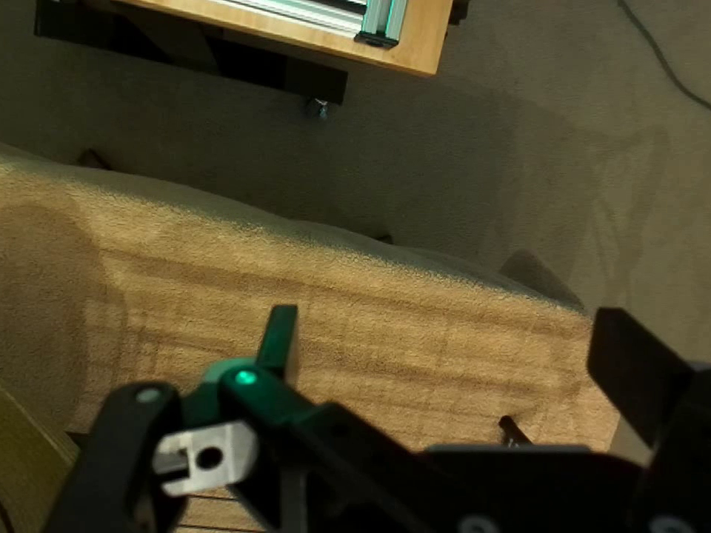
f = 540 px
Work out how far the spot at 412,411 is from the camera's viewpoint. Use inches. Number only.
25.0

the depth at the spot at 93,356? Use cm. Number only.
54.7

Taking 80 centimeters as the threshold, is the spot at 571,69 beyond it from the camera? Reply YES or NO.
YES.

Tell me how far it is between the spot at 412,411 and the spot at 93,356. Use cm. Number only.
35.2

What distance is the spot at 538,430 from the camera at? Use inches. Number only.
26.5

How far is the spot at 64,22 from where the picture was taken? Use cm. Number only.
76.3

